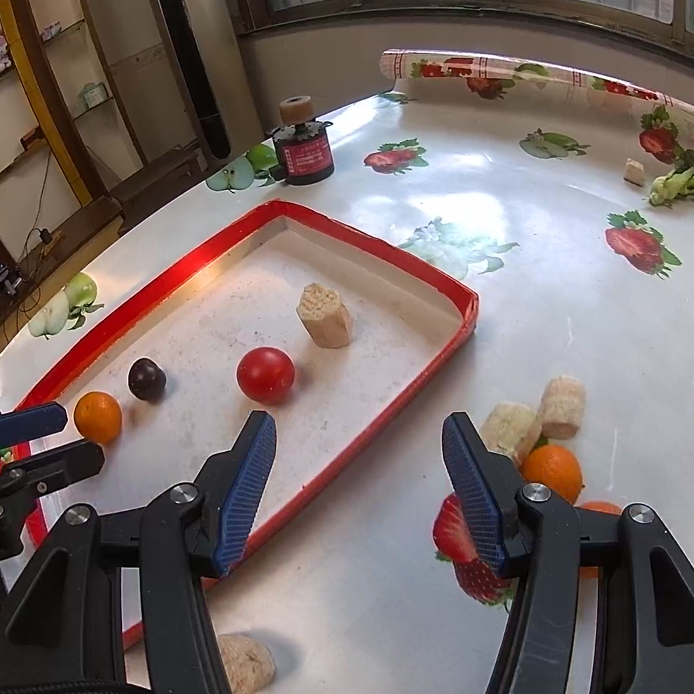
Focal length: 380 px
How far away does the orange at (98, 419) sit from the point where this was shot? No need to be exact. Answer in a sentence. The distance from the camera to the orange at (98, 419) is 192 mm.
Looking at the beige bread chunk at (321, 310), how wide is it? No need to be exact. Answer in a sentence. The beige bread chunk at (321, 310) has a width of 27 mm.
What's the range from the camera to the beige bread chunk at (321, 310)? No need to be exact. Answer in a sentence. The depth of the beige bread chunk at (321, 310) is 213 mm.
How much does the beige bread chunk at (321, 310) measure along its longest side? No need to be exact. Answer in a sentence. Based on the photo, the length of the beige bread chunk at (321, 310) is estimated at 42 mm.
